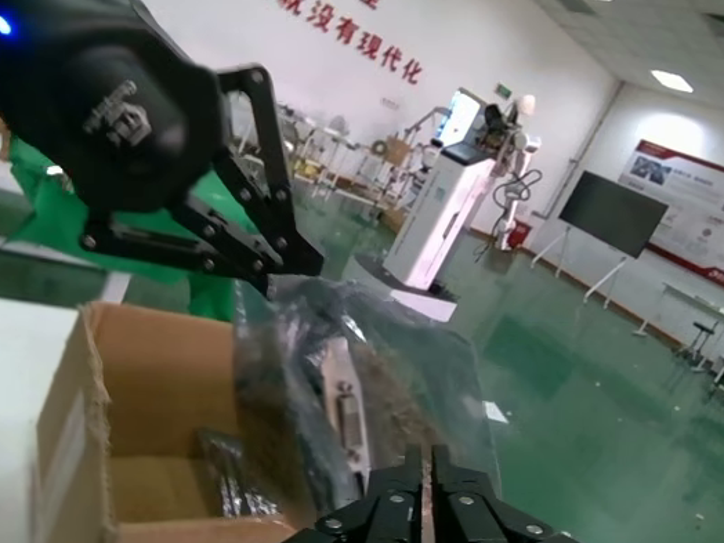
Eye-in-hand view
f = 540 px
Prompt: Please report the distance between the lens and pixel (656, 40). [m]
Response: 5.69 metres.

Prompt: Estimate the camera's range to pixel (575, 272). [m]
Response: 6.98 metres.

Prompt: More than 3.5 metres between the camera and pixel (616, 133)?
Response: Yes

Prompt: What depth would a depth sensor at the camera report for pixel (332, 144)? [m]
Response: Close to 6.02 metres.

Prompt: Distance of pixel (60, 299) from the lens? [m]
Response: Around 2.11 metres.

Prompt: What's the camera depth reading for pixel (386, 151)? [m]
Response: Approximately 6.11 metres.

